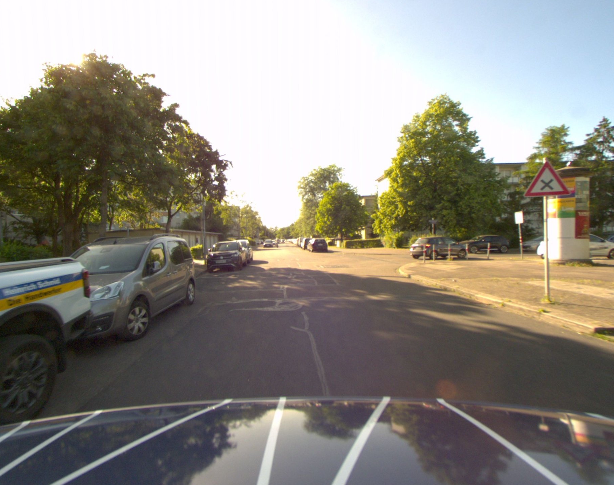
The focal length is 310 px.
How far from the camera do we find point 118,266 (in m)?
6.64

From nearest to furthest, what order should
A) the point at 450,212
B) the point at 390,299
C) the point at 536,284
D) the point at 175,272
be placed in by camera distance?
the point at 175,272, the point at 390,299, the point at 536,284, the point at 450,212

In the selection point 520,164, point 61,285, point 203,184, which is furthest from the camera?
point 520,164

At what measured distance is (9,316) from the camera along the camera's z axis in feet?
7.82

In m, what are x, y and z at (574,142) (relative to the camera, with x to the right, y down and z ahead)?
(29.56, -11.19, 36.95)

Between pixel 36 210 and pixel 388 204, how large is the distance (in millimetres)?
36493

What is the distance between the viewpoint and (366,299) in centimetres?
836

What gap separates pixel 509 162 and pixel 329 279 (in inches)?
1929

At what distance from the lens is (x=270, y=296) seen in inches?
355

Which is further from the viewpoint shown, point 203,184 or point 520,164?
point 520,164

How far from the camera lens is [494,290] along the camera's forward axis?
8.95 m

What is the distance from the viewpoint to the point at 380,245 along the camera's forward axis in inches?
1585

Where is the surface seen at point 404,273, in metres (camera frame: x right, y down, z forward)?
(3.96, 1.31, 13.17)

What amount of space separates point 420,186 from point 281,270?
25486 mm

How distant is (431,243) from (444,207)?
15.0 m

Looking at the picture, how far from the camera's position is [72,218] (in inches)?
881

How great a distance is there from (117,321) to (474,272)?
1277 centimetres

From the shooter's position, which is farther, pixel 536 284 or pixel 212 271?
pixel 212 271

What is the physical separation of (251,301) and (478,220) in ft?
103

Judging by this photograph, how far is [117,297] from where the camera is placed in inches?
172

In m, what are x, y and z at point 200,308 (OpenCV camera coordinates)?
(-2.81, 1.70, 7.72)

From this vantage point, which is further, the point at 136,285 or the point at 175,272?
the point at 175,272

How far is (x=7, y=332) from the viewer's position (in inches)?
91.2
